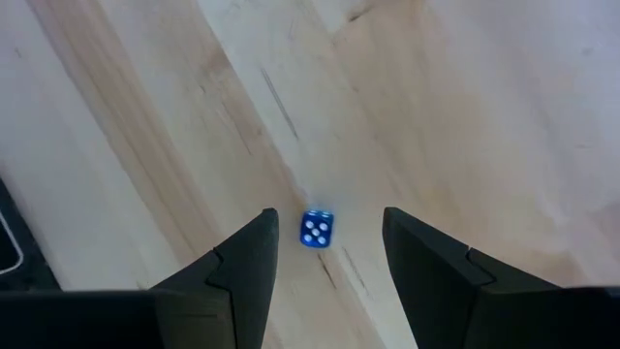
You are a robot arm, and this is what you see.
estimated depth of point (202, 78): 0.15 metres
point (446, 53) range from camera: 0.14 metres
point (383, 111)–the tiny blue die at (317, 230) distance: 0.06 metres
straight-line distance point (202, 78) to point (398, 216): 0.11 metres
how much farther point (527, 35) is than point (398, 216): 0.03 metres
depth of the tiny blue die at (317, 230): 0.14 metres
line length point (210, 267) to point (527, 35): 0.15 metres
